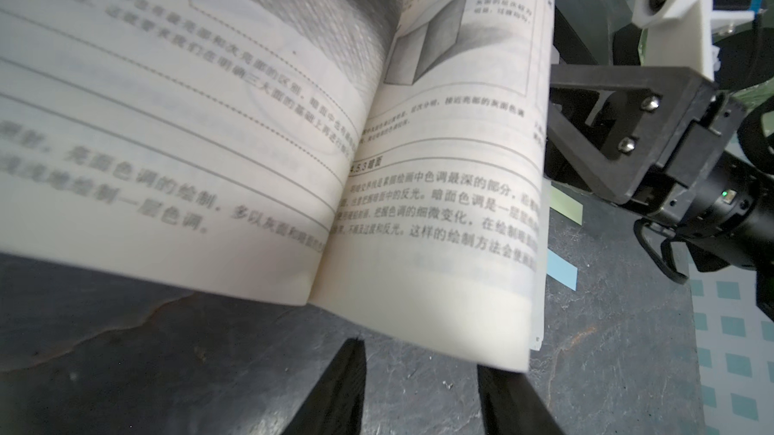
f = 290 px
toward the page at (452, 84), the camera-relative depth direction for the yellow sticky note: closer
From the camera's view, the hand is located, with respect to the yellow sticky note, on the left.
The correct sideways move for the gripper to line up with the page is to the right.
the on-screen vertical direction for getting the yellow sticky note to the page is up
